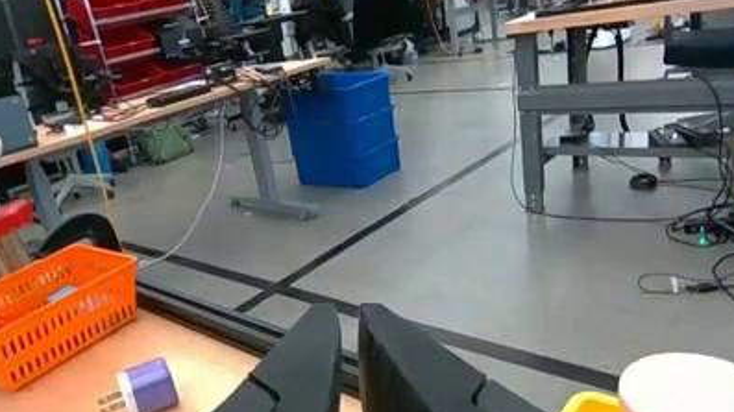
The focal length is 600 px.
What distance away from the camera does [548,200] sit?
9.426 ft

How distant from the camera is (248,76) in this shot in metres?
2.802

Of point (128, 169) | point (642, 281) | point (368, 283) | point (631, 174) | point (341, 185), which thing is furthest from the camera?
point (128, 169)

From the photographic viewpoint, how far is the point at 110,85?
269.7 centimetres

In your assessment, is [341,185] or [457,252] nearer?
[457,252]

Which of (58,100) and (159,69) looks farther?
(159,69)

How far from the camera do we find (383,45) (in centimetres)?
543.9

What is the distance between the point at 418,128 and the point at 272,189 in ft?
5.147

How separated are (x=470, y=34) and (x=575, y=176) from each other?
331.4cm

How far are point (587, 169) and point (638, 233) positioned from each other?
80.6 centimetres

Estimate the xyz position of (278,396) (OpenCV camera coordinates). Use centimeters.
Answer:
(-1.0, 2.2, 6.8)

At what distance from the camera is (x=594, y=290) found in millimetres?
2088

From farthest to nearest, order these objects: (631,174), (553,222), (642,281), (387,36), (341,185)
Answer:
(387,36), (341,185), (631,174), (553,222), (642,281)

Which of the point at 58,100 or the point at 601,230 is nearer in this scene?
the point at 601,230

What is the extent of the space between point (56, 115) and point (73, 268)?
239.6 cm

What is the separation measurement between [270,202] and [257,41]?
1.096 m

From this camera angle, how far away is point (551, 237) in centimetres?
250.2

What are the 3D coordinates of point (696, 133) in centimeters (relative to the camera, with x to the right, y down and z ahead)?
(125.0, -27.4, 248.1)

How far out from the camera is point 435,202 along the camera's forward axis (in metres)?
3.073

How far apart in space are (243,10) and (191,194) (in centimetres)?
159.5

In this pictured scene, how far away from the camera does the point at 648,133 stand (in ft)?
8.960

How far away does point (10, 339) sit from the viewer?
16.56 inches

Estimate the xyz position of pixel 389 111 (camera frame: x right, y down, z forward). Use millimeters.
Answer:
(115, -537, 3493)
